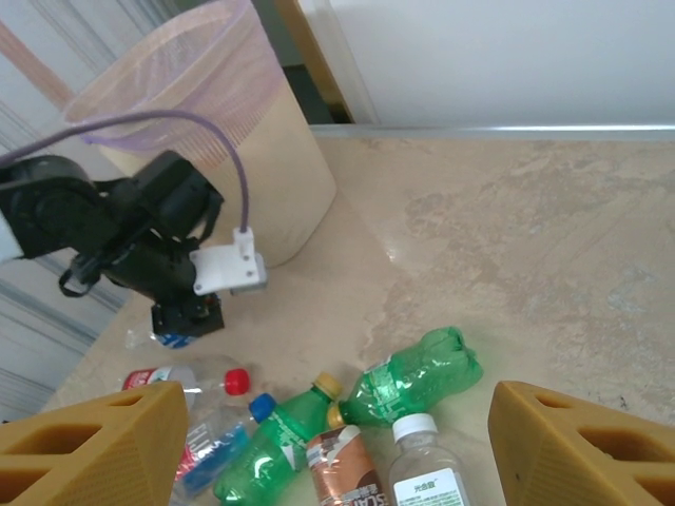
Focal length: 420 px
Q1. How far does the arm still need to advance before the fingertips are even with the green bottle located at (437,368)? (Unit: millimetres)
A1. 223mm

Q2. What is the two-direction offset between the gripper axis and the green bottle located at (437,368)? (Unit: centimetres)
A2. right by 9.0cm, down by 19.5cm

